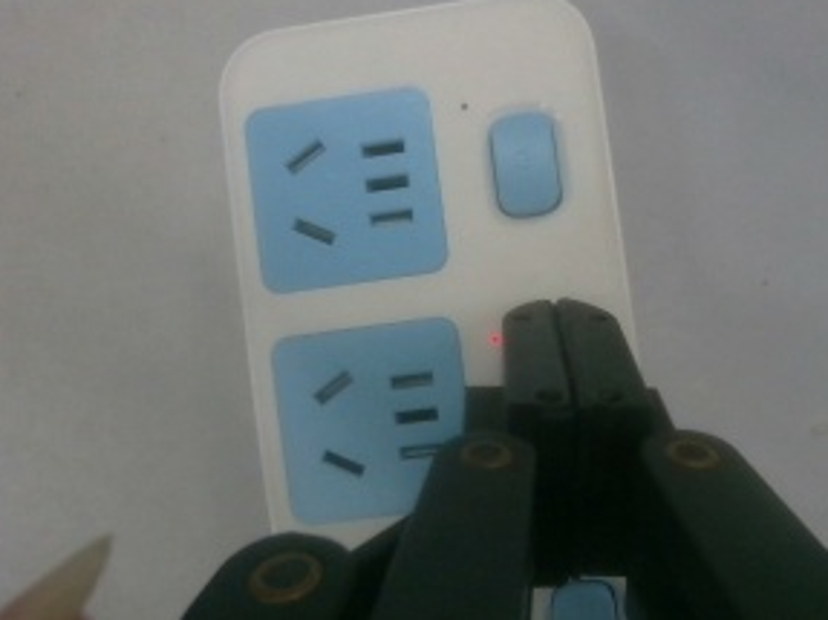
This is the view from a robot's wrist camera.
**Longest side of the small blue rocker switch — how long? In mm, please. Use a full sentence.**
Taking its longest dimension, the small blue rocker switch measures about 18 mm.

**Measure how far the red indicator light seen at [494, 338] and the small blue rocker switch seen at [529, 165] are from each other. In mm, please. Use a full sentence.**
The distance from the red indicator light to the small blue rocker switch is 31 mm.

**how wide the small blue rocker switch is? In mm, please. Use a full sentence.**
In reality, the small blue rocker switch is 12 mm wide.

